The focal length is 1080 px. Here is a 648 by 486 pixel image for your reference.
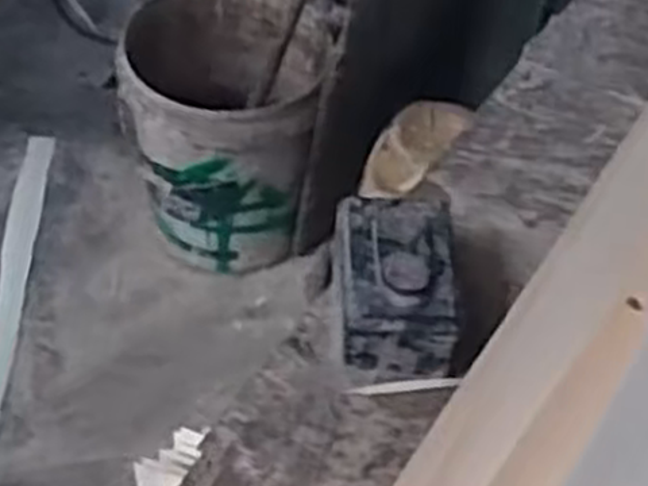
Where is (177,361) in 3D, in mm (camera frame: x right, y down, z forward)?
(-227, 185, 1693)

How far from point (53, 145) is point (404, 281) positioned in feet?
4.64

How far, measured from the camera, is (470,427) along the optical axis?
0.62 m

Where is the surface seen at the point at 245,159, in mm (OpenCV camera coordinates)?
(-112, -119, 1568)

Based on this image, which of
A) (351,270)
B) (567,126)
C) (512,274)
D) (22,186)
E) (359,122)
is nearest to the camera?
(351,270)

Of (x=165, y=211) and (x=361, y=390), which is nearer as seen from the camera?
(x=361, y=390)

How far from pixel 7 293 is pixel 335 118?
0.59m

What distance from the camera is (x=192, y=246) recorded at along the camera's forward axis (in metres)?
1.75

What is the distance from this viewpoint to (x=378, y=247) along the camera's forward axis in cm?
68.2

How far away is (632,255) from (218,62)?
3.998 feet

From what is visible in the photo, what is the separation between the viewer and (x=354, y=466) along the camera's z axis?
2.155 feet

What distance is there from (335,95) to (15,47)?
802mm

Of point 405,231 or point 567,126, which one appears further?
point 567,126

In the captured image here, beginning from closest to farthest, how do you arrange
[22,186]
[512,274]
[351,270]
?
[351,270] < [512,274] < [22,186]

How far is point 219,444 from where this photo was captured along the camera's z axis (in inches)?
26.07

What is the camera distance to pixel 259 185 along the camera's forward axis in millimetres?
1614

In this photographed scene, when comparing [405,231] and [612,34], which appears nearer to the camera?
[405,231]

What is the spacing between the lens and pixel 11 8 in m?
2.02

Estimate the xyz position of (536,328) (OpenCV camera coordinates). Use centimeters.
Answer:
(13.1, 5.3, 65.5)

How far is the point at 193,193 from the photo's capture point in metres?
1.63

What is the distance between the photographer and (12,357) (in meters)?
1.65

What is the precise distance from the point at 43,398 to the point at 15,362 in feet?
0.25

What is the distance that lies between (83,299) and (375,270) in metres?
1.14
